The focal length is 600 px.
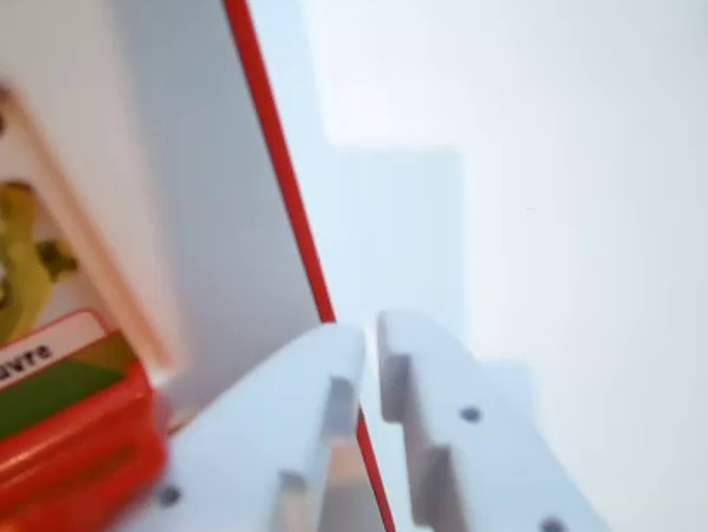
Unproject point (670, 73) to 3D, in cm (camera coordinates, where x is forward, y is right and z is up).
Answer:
(17.8, 8.9, 5.5)

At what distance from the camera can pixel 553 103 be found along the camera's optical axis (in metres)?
0.169

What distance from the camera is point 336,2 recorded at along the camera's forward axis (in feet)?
0.536

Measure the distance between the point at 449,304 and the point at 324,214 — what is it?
0.125 feet

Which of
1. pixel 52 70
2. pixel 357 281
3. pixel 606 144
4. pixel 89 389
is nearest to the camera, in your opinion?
pixel 52 70

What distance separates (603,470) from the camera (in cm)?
14.8

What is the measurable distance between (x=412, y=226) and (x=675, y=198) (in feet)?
0.241

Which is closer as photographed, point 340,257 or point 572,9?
point 340,257

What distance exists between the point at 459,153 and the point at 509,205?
19 millimetres

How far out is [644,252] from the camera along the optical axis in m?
0.164

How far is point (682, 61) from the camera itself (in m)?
0.179

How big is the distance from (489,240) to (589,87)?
55 millimetres

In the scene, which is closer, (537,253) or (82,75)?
(82,75)

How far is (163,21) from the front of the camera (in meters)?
0.044

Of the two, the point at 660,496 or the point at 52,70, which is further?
the point at 660,496

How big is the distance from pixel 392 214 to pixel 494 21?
0.065m

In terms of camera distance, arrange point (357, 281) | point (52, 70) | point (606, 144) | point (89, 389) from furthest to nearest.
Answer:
point (606, 144) → point (357, 281) → point (89, 389) → point (52, 70)

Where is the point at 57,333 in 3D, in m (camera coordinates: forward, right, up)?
(0.059, -0.030, -0.007)

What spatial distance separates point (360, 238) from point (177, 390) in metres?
0.093

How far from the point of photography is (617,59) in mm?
175

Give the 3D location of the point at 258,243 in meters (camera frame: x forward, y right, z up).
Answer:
(0.058, -0.009, 0.002)

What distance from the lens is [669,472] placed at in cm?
15.1

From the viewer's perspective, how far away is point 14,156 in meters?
0.048
